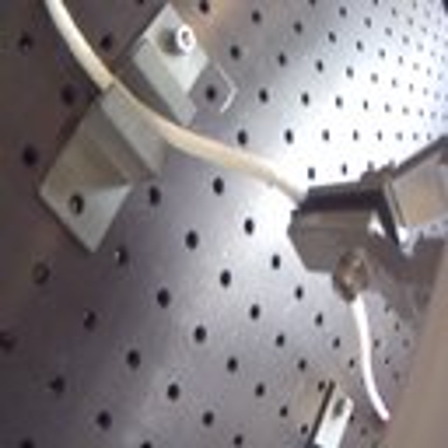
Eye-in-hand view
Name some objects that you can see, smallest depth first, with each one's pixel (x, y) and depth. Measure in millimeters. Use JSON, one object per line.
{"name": "metal bracket", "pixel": [113, 148], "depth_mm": 133}
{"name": "white cable", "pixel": [180, 138], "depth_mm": 138}
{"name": "metal screw", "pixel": [183, 36], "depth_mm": 160}
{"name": "metal bracket", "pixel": [330, 425], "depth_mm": 233}

